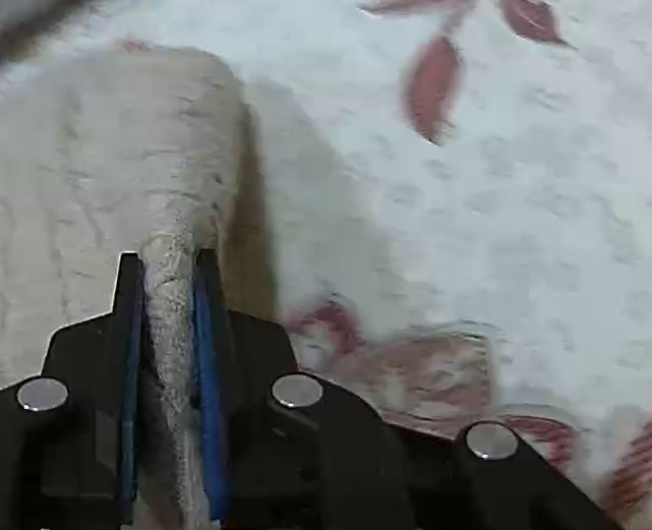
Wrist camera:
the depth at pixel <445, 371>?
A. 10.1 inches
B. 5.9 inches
B.
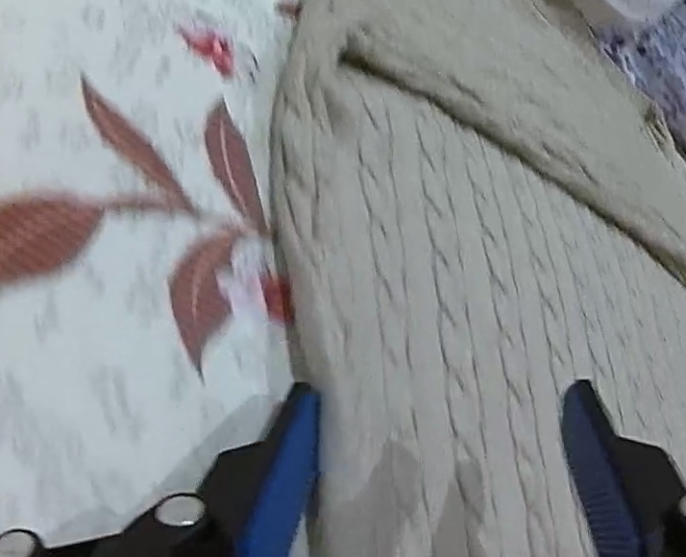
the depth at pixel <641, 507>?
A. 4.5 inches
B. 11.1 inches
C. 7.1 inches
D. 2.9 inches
D.
